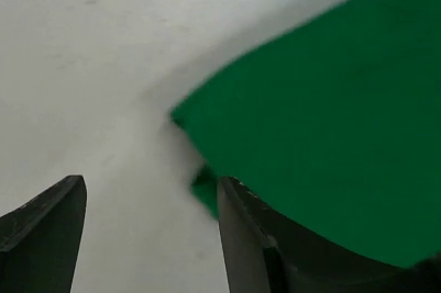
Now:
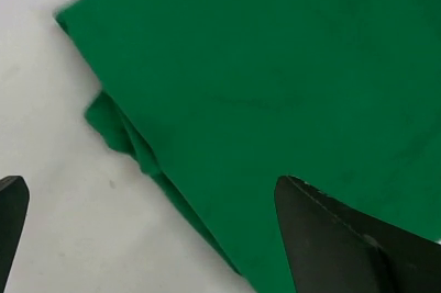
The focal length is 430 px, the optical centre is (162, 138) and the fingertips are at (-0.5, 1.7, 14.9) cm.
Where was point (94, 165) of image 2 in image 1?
[191, 231]
